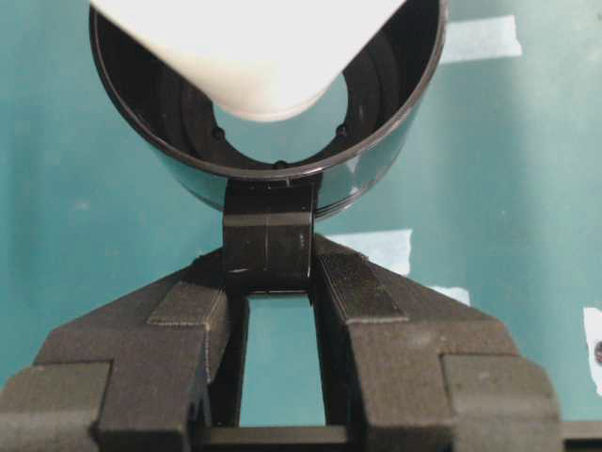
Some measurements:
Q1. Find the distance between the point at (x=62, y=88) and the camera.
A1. Roughly 27.5 cm.

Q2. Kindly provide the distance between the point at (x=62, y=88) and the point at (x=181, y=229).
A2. Roughly 9.0 cm.

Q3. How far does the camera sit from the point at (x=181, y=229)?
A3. Roughly 25.2 cm.

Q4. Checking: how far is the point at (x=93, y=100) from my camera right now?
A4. Roughly 27.2 cm.

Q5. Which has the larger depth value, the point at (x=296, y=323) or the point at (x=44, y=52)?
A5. The point at (x=44, y=52).

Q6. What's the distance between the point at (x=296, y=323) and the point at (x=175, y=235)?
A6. Roughly 6.3 cm.

